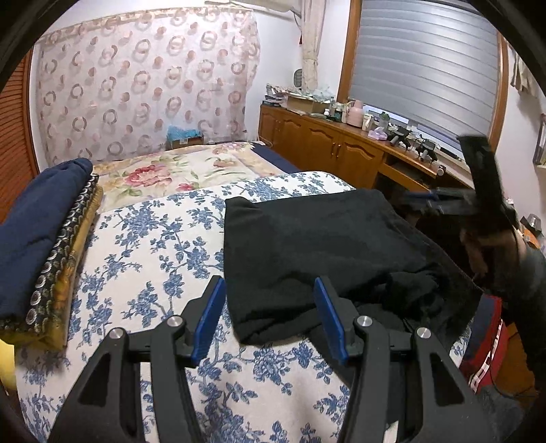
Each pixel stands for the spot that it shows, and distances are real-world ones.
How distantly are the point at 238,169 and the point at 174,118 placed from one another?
1.18 metres

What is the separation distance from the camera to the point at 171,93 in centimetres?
150.8

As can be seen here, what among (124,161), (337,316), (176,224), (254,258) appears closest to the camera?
(337,316)

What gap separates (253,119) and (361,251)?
2298 mm

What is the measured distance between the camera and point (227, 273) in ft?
0.74

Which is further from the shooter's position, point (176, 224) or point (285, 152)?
point (285, 152)

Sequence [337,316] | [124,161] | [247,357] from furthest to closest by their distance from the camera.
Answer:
[124,161]
[247,357]
[337,316]

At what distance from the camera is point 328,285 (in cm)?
10.4

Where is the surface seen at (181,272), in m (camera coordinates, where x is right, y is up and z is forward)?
(-0.103, -0.053, 0.224)

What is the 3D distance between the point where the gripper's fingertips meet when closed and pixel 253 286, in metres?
0.08

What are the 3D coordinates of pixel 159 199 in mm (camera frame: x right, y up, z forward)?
(-199, 48, 335)

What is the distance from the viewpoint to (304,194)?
406 millimetres

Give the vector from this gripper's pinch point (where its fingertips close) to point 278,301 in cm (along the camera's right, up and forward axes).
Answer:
(0.8, -3.6, 6.0)

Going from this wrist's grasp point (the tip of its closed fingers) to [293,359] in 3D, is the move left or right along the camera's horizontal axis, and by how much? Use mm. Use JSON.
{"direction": "right", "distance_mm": 21}

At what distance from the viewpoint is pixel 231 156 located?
1.28 metres

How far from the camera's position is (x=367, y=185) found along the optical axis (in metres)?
1.35

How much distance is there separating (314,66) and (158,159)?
5.913ft

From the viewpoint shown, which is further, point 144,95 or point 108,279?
point 144,95

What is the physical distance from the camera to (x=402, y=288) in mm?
173

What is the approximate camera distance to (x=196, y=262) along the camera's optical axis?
0.784 ft

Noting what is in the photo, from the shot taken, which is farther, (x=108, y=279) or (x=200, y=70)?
(x=200, y=70)

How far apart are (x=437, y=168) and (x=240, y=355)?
149.6 cm

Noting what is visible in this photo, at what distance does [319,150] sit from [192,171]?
41.80 inches

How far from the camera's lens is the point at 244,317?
17.9 cm

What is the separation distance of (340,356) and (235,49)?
7.680 feet

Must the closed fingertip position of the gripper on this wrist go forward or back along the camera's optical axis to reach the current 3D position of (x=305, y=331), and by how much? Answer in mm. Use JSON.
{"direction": "forward", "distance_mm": 50}

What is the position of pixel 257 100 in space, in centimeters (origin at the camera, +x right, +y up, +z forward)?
(-14.6, 141.8, 205.2)
